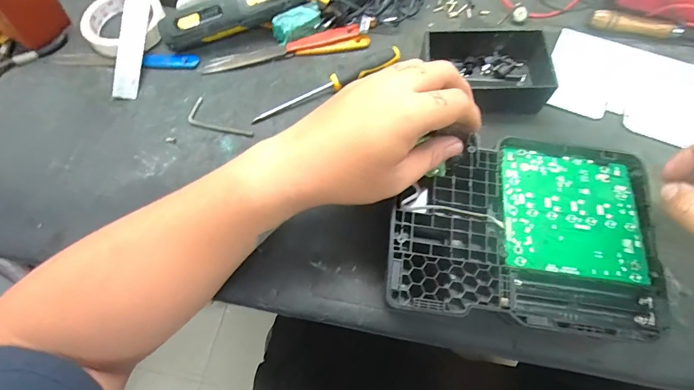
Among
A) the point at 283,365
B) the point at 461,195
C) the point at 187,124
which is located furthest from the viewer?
the point at 283,365

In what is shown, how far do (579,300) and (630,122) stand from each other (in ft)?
0.678

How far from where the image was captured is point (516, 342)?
0.957 feet

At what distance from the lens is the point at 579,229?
0.943 ft

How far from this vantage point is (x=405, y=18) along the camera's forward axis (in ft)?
1.384

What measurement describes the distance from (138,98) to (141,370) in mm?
777

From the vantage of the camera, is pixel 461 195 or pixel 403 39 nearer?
pixel 461 195

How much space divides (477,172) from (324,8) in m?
0.280

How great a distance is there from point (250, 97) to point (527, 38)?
301 millimetres

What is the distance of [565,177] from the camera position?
0.306 m

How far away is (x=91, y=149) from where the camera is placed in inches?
15.38

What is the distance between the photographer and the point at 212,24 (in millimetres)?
397

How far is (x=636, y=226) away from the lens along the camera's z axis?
0.950 feet

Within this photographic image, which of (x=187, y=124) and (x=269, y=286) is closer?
(x=269, y=286)

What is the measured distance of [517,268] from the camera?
10.63 inches

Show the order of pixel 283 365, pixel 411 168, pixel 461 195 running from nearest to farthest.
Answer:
1. pixel 411 168
2. pixel 461 195
3. pixel 283 365

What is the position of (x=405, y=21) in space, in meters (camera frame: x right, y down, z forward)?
(0.070, -0.207, 0.422)

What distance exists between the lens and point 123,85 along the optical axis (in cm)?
40.0

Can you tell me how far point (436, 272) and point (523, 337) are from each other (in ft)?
0.332

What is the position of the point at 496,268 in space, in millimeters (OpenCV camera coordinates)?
(113, 56, 266)

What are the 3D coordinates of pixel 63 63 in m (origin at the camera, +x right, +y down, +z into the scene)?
(-0.336, -0.156, 0.417)

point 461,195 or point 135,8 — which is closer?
point 461,195

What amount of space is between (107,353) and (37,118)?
12.73 inches
